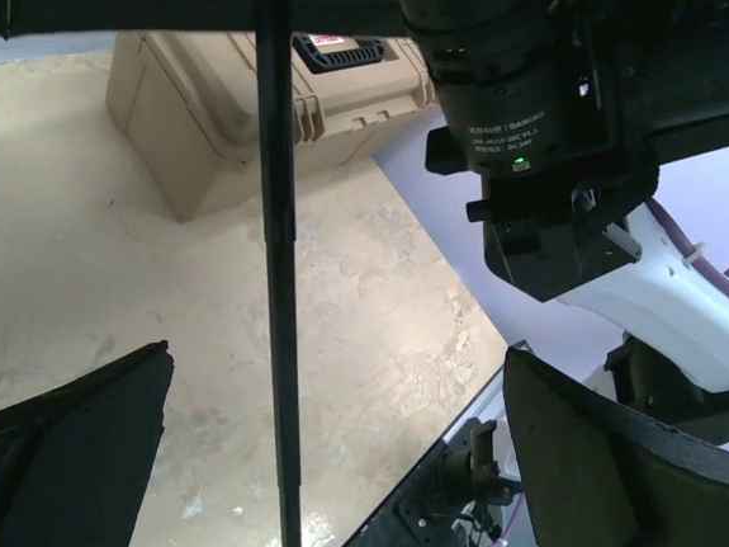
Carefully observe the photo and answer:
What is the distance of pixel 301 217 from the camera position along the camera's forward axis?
802 mm

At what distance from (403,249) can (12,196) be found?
21.33 inches

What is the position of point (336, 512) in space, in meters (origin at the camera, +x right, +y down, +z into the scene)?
(-0.033, 0.277, 0.633)

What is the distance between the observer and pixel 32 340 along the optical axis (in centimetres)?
54.1

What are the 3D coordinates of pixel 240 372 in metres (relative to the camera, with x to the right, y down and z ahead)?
(-0.147, 0.117, 0.645)

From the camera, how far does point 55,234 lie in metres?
0.60

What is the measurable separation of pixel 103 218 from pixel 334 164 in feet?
1.17

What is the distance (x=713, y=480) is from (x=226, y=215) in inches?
28.07

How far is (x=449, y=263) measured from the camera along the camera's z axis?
94.5 cm

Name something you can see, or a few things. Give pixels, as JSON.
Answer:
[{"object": "shaft", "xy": [275, 276]}]

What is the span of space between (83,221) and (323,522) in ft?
1.44

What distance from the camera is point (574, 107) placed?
0.21m

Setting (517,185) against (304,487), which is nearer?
(517,185)

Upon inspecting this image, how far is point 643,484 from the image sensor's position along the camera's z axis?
7.6cm

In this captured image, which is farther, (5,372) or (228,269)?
(228,269)

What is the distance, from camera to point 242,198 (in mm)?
732

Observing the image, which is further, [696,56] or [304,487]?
[304,487]

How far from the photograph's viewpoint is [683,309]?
1.016 feet
